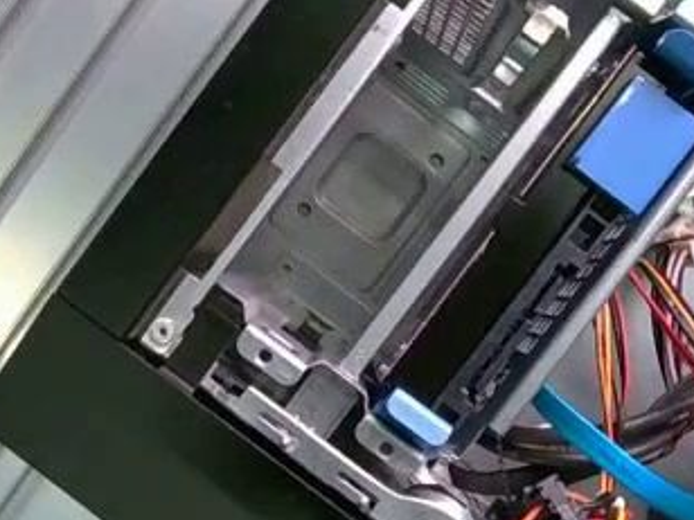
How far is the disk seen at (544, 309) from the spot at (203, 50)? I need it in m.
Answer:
0.214 m.
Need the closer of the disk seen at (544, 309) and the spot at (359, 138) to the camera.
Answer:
The disk seen at (544, 309).
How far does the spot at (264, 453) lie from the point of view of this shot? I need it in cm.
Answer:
19.7 cm.
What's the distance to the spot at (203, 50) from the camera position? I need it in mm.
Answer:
373 mm.
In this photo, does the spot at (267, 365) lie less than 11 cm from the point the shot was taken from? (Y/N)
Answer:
N.
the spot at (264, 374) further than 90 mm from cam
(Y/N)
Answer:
Y.
